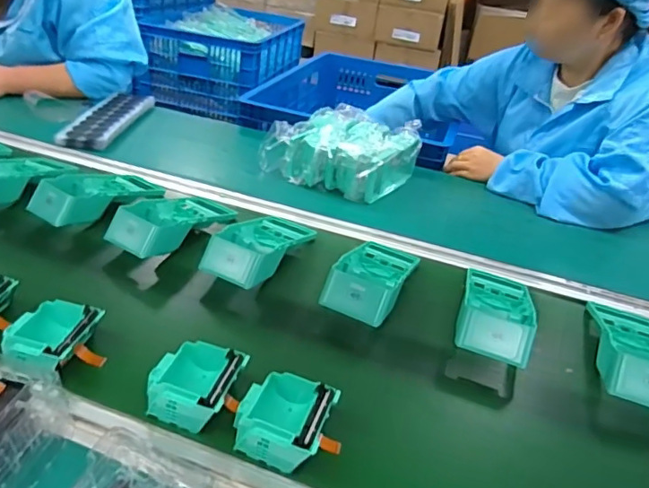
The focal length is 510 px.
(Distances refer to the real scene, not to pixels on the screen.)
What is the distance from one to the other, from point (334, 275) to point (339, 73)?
129.0cm

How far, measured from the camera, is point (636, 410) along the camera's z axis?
56.7cm

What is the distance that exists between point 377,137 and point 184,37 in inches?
48.41

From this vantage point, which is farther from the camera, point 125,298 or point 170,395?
point 125,298

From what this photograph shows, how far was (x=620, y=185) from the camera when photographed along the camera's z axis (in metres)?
0.90

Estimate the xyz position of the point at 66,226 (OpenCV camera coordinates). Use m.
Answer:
(-0.359, -0.024, 0.702)

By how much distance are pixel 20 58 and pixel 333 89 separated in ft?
3.18

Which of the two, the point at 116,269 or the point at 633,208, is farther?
the point at 633,208

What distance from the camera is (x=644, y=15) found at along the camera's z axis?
0.94 meters

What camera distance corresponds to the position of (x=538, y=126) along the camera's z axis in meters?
1.07

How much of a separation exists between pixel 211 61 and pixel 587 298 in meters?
1.55

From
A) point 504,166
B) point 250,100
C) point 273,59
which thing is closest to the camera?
point 504,166

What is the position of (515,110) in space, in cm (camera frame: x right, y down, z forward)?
(42.1, -29.4, 113.7)

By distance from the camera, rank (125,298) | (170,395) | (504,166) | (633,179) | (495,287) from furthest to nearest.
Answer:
(504,166)
(633,179)
(495,287)
(125,298)
(170,395)

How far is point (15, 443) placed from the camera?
1.266 ft

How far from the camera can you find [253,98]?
120.4cm

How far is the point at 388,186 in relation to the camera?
0.98 m

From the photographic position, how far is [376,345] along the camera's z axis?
60.9 cm

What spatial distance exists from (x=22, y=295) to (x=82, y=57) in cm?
76.7

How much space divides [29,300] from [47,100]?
0.63 m

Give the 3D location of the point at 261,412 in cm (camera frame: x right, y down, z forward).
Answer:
(-6.0, 15.7, 48.7)

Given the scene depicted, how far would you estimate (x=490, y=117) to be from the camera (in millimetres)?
1196

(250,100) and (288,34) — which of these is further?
(288,34)
